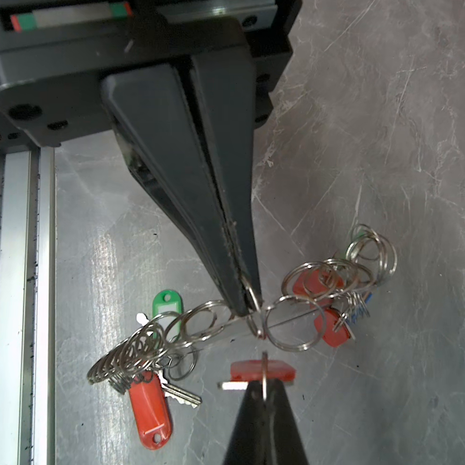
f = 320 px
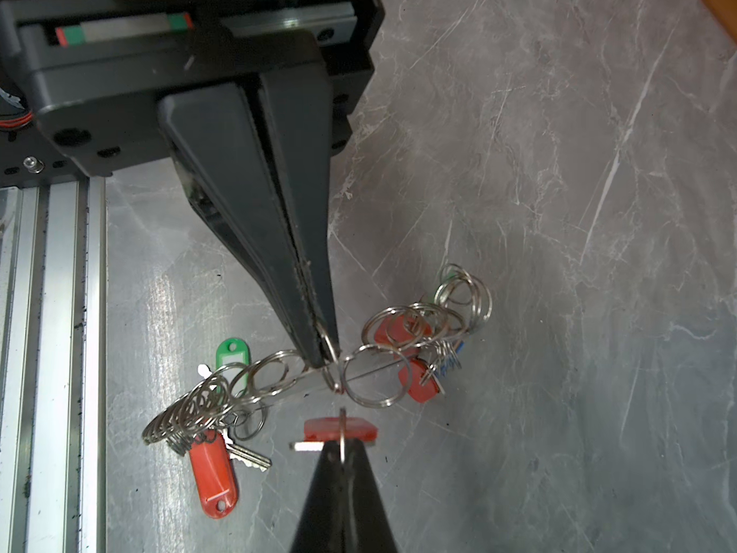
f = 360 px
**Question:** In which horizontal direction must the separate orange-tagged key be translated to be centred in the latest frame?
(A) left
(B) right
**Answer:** (B)

